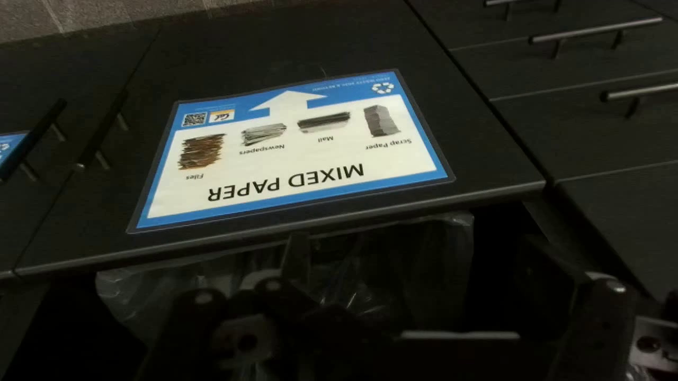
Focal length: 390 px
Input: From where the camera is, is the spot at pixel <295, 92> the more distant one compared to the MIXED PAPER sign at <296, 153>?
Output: Yep.
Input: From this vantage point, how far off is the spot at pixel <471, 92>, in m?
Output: Approximately 0.447 m.
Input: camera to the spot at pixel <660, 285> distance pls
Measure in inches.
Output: The camera is 10.0 in from the spot at pixel <660, 285>.
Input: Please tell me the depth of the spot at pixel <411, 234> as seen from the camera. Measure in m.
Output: It's 0.430 m away.
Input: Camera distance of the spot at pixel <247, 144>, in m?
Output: 0.416 m or so.
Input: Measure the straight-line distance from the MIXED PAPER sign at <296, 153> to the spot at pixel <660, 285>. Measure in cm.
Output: I get 30.7 cm.
